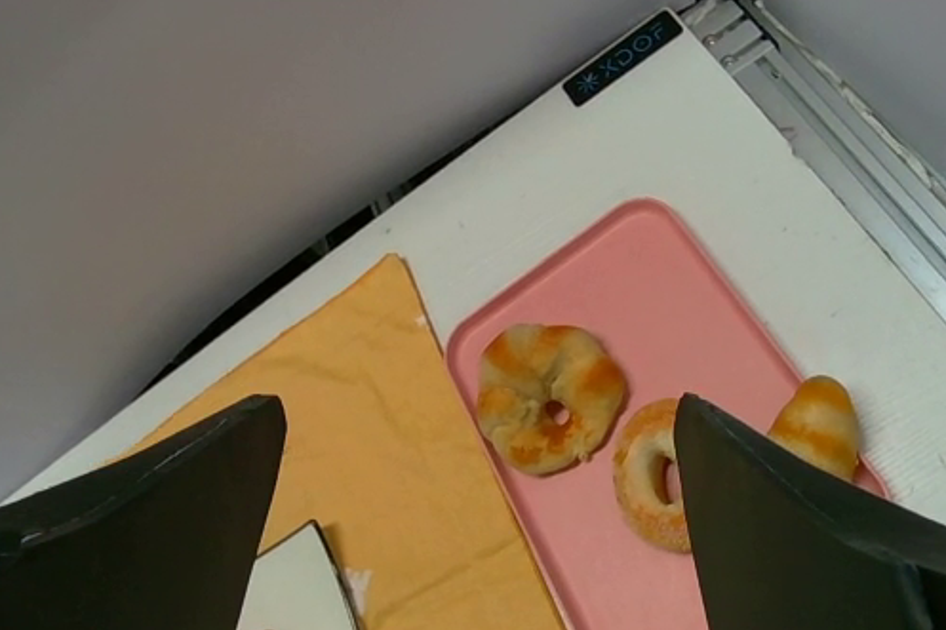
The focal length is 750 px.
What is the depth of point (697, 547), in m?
0.137
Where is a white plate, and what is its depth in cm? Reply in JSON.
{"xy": [294, 596], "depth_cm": 61.5}
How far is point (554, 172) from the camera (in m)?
0.649
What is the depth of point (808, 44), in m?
0.604
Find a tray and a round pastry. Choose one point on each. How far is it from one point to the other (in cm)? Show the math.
Tray: pixel (636, 282), depth ≈ 57.5 cm
Round pastry: pixel (552, 389), depth ≈ 54.8 cm
Difference across the image ≈ 10.4 cm
Depth difference = 57.5 - 54.8 = 2.7 cm
Straight-line distance = sqrt(difference across the image^2 + depth difference^2) = sqrt(10.4^2 + 2.7^2) = 10.7 cm
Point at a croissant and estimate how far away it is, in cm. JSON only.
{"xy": [815, 425], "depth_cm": 44.3}
